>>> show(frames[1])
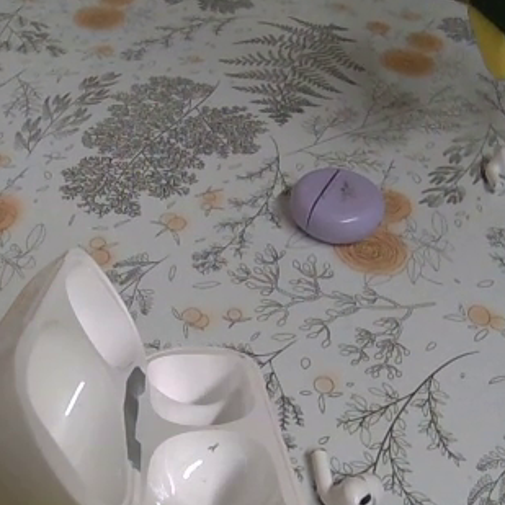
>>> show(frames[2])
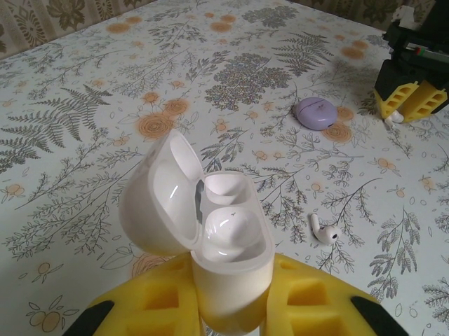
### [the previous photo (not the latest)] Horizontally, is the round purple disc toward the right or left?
Right

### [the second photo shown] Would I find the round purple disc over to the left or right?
Right

